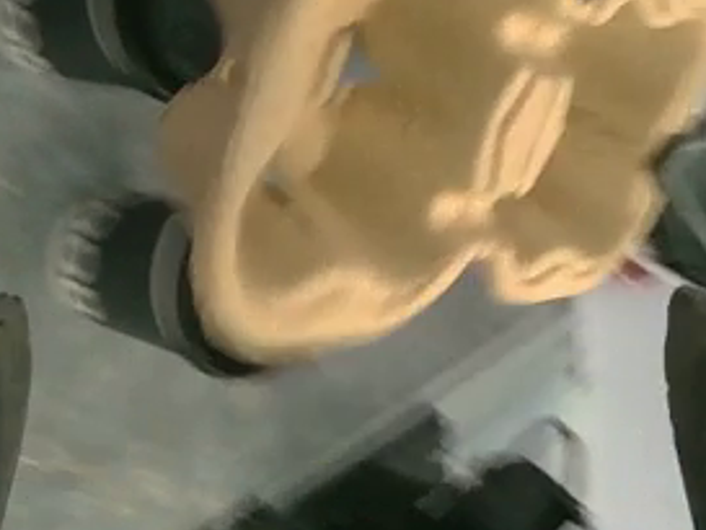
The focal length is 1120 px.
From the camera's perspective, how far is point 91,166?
0.56 metres

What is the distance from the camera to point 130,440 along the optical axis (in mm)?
605

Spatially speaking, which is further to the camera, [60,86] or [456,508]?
[456,508]

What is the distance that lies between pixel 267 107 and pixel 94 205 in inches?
15.26

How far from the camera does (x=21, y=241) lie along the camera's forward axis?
53.9 cm

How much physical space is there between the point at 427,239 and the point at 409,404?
21.01 inches

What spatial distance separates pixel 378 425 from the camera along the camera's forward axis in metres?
0.77

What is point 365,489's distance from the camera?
0.74 metres

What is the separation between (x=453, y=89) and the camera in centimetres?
26.6

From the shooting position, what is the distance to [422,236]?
0.908 ft

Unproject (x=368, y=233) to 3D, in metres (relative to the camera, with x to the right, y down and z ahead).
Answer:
(0.004, -0.008, 0.275)

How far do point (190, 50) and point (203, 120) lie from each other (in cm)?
24.1

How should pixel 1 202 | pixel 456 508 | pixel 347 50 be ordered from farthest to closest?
pixel 456 508 → pixel 1 202 → pixel 347 50

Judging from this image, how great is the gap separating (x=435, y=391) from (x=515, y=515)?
0.18 meters

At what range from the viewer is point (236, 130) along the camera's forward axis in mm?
197

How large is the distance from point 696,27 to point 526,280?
3.78 inches

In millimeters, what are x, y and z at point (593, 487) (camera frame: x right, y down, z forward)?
(214, 196, 1014)

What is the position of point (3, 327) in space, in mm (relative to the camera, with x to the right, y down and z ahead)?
(-43, 7, 138)

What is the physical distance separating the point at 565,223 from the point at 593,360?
647mm

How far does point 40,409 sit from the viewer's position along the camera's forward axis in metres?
0.56

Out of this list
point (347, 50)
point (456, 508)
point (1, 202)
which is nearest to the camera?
point (347, 50)

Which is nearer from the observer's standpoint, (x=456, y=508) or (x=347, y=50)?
(x=347, y=50)
